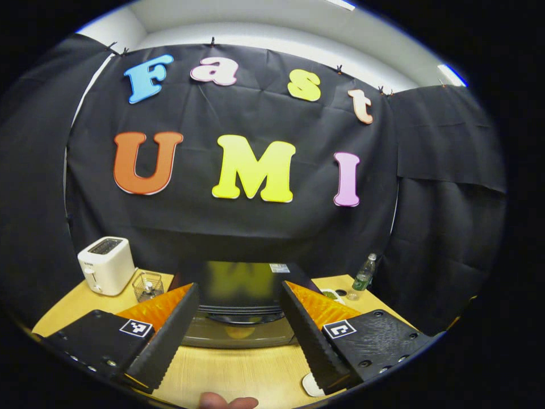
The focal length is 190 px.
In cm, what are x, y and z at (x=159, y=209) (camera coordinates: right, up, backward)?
(-40.9, -1.8, -56.7)

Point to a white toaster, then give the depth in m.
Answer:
(106, 264), 0.292 m

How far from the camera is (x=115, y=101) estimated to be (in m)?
0.425

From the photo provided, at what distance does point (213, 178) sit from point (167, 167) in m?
0.181

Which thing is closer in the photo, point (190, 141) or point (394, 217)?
point (190, 141)

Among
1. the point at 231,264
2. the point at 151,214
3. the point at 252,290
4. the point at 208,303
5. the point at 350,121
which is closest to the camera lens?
the point at 208,303

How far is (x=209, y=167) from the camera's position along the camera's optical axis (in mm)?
620

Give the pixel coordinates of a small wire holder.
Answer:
(147,285)

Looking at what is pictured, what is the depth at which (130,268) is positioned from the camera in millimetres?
437

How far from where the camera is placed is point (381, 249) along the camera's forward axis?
893 millimetres

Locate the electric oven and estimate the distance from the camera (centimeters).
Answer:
[239,284], 30.9 centimeters

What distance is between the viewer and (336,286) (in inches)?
23.66

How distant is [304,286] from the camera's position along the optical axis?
0.323 m

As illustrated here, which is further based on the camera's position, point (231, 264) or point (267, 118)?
point (267, 118)

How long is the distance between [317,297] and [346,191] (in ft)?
2.464

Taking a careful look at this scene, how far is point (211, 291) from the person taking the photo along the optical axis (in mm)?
270

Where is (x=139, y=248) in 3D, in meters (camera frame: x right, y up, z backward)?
(-0.509, -0.195, -0.545)

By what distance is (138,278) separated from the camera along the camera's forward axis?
1.176 ft

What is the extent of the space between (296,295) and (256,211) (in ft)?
1.868

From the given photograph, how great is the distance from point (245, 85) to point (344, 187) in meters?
0.679
